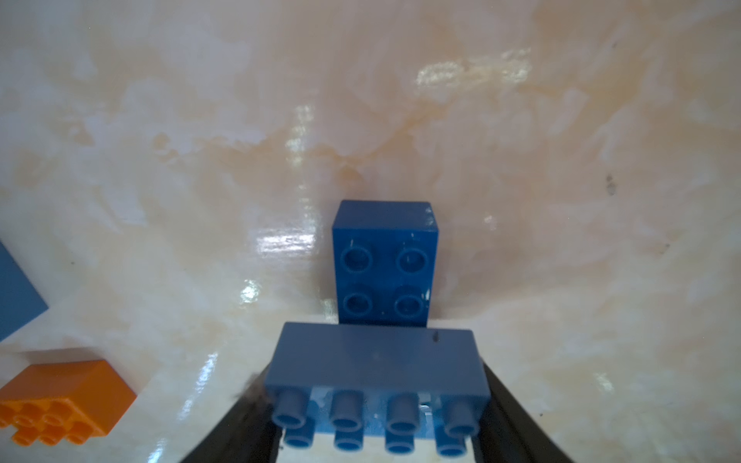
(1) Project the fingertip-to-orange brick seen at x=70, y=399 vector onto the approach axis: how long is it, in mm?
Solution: 10 mm
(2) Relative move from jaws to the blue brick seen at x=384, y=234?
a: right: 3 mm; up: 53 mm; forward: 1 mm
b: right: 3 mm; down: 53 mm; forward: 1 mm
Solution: a
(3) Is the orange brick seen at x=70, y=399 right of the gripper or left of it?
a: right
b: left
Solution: b
